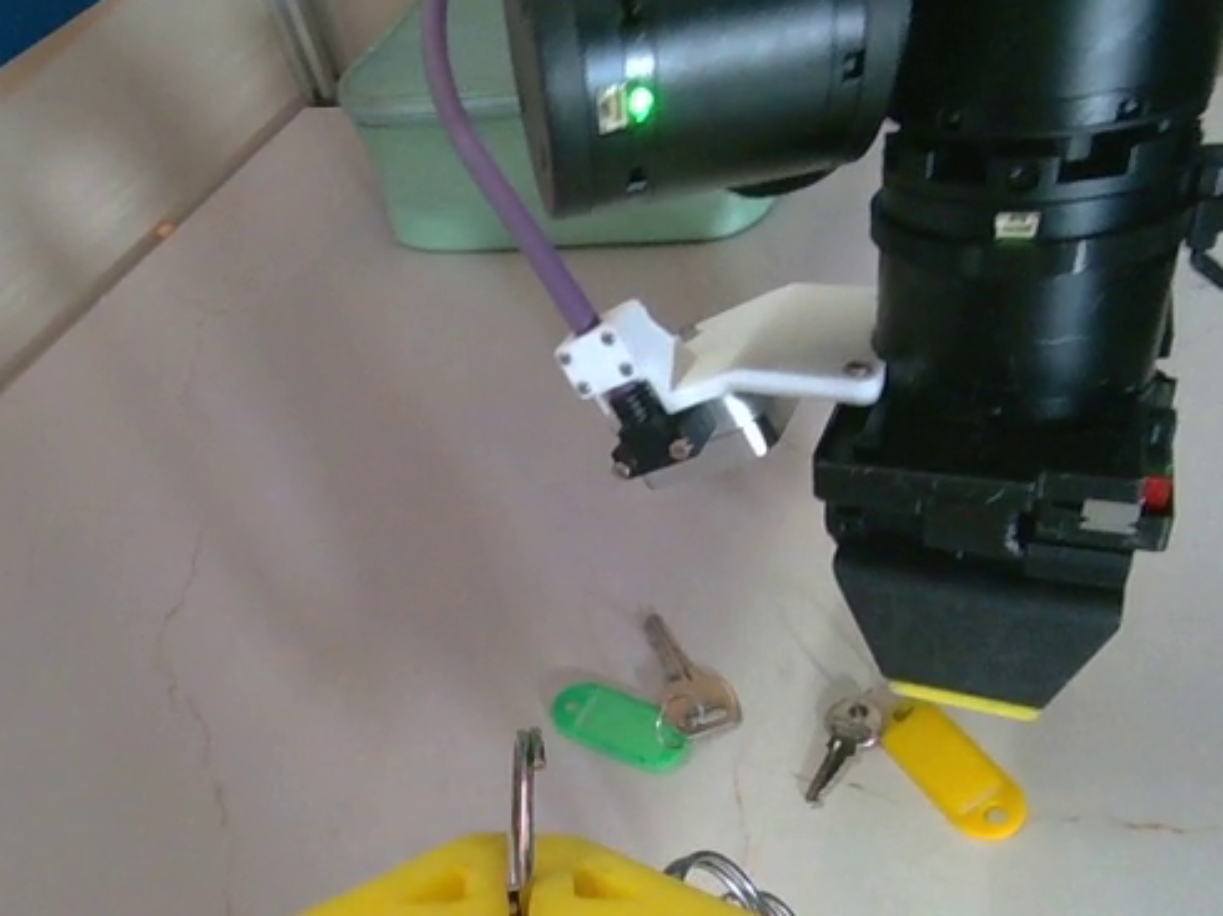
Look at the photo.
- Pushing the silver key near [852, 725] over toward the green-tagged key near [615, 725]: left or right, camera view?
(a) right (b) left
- (b) left
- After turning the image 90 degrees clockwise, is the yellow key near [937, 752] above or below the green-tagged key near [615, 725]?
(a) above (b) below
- (b) below
